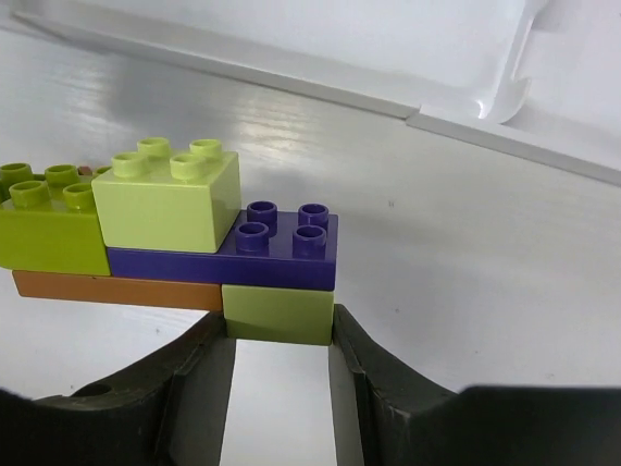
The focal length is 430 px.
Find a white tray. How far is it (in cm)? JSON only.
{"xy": [388, 57], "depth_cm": 22.0}
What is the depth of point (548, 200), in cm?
23.1
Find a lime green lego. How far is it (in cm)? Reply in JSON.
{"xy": [163, 198], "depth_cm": 10.8}
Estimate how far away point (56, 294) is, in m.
0.13
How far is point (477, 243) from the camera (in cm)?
23.9
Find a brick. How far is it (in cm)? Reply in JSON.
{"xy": [72, 287], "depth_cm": 12.4}
